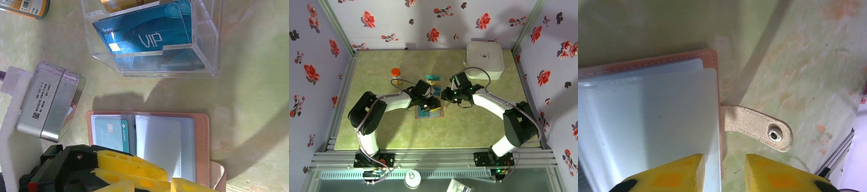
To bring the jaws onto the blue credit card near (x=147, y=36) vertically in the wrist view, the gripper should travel 5.9 centimeters up.
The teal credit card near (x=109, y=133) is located 14.5 centimeters from the end effector's fingertips.
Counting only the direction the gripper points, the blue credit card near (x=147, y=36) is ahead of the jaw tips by 10.0 centimeters.
